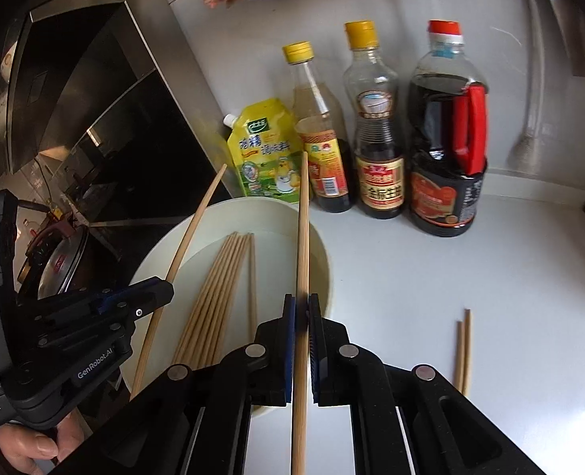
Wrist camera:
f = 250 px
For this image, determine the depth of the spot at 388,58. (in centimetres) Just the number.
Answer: 22.2
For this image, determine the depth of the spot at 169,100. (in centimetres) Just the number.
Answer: 27.4
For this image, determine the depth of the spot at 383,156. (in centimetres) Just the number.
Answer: 26.0
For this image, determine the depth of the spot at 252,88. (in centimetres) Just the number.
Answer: 31.9
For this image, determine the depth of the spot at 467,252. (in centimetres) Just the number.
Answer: 25.7
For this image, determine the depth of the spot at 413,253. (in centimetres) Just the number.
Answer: 28.5
